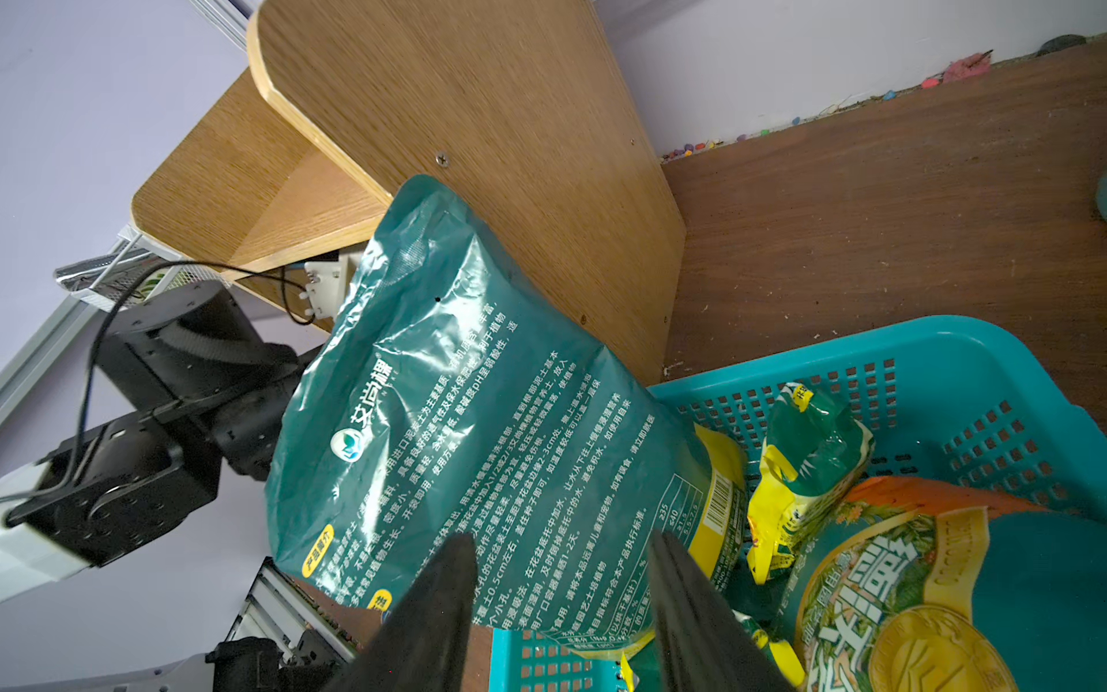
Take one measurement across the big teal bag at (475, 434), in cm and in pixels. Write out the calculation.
Real span ~ 29.2 cm
Opposite edges: (319, 357), (733, 563)
Span in pixels = sqrt((733 - 319)**2 + (563 - 357)**2) = 462 px
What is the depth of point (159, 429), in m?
0.24
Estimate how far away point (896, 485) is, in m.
0.22
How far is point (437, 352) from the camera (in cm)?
20.0
